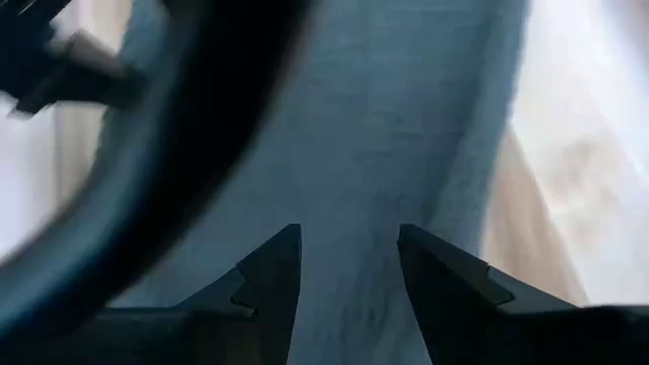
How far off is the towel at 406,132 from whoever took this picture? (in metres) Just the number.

0.167

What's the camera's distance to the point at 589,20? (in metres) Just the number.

0.174

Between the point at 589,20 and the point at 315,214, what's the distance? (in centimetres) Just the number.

17.8

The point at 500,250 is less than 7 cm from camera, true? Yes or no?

no

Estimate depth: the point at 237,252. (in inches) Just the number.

6.4

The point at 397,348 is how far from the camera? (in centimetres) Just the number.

14.1

